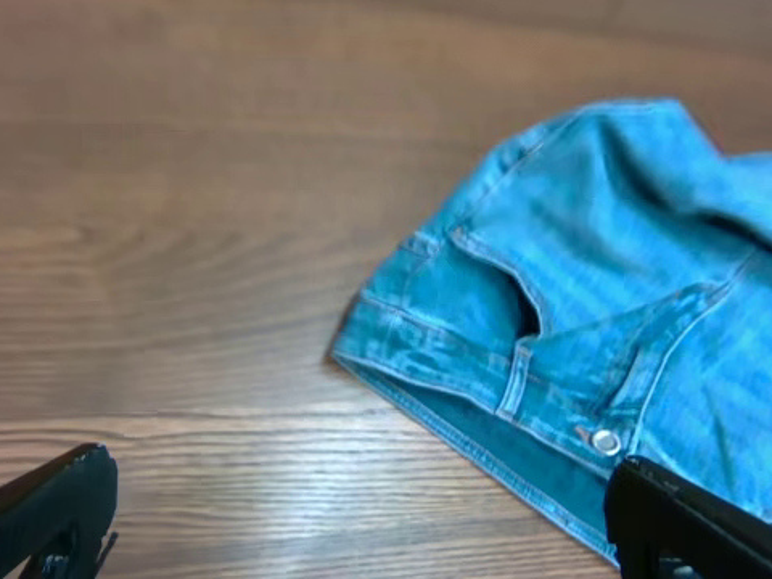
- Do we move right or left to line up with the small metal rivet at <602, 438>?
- right
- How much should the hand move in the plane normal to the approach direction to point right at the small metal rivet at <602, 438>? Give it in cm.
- 14.8 cm to the right; 15.3 cm down
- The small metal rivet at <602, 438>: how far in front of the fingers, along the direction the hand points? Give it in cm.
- around 18.0 cm
